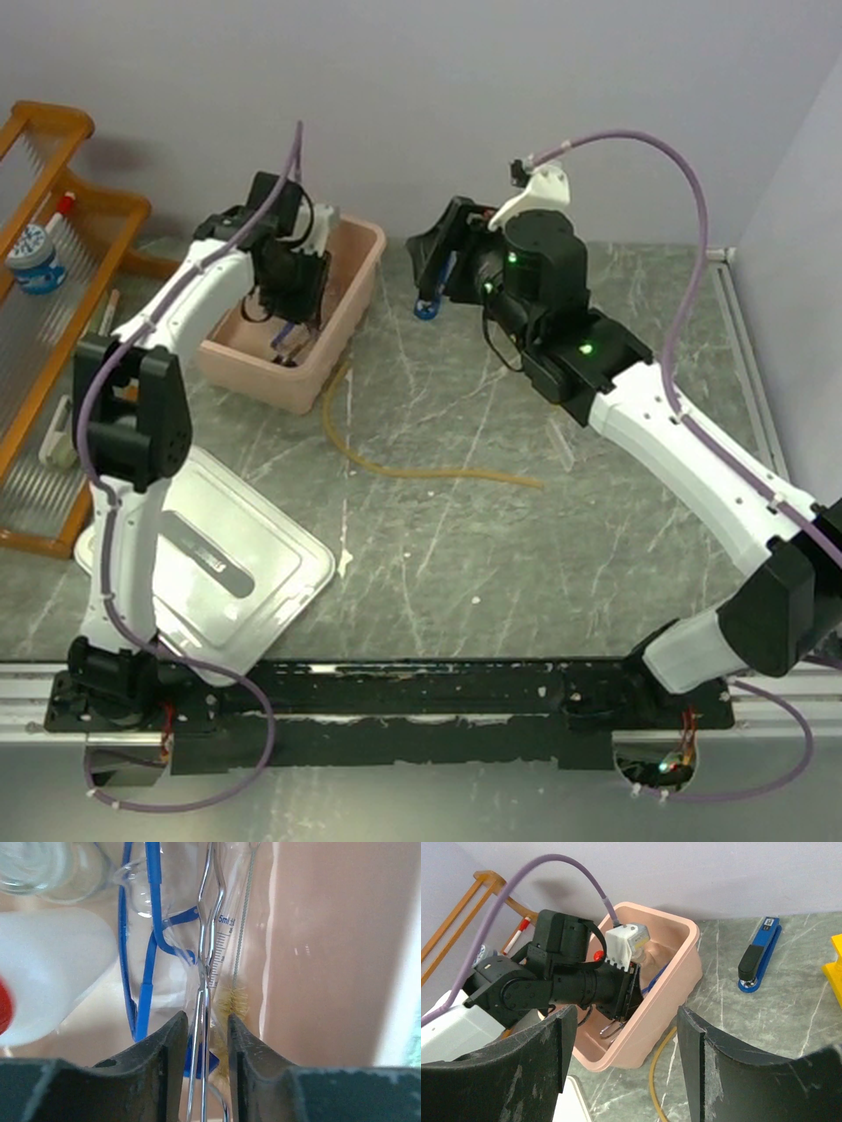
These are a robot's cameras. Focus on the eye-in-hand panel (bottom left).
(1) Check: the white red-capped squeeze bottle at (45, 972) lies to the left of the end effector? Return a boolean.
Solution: True
